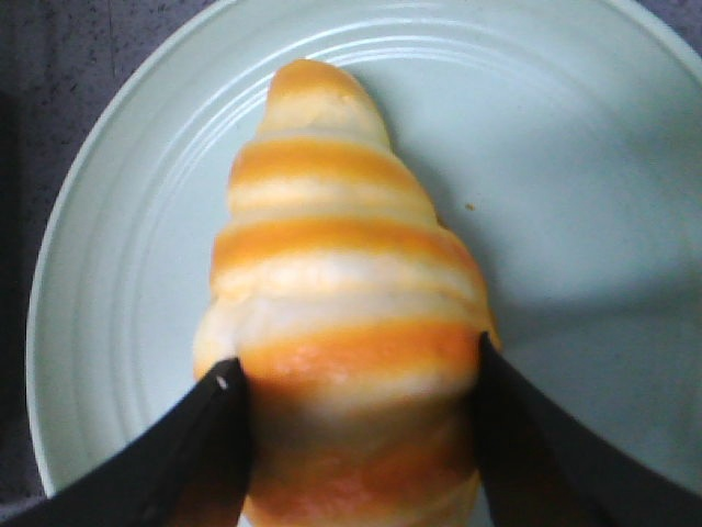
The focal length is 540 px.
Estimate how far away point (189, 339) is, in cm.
17.5
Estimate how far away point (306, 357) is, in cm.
10.1
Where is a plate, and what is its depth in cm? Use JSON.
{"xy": [544, 118], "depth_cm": 14.4}
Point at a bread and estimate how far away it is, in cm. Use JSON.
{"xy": [349, 306], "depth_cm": 10.5}
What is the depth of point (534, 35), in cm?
14.0
